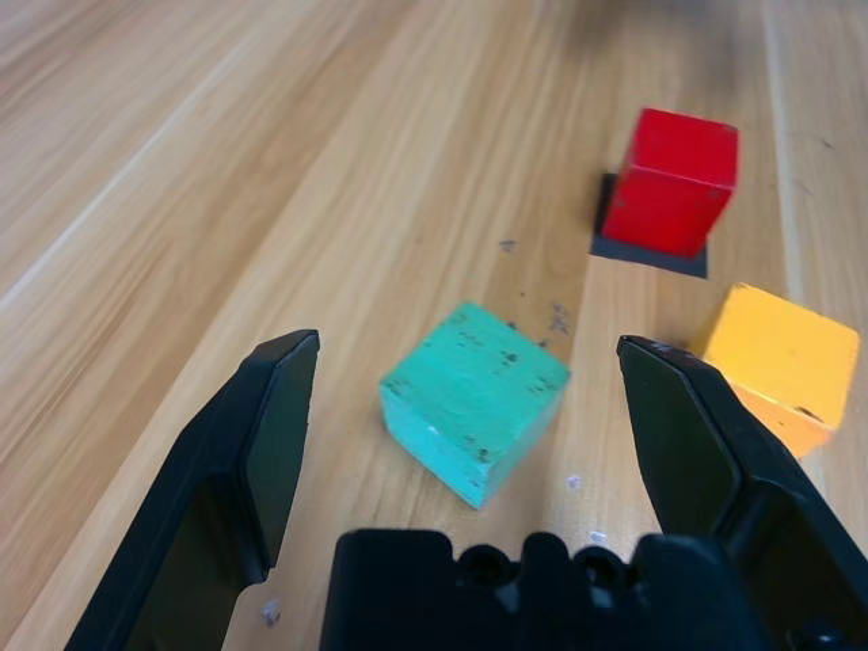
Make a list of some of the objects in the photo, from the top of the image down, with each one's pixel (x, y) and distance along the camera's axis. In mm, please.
red cube: [677, 176]; 203 mm
black square: [604, 247]; 236 mm
yellow cube: [791, 365]; 155 mm
green cube: [475, 395]; 151 mm

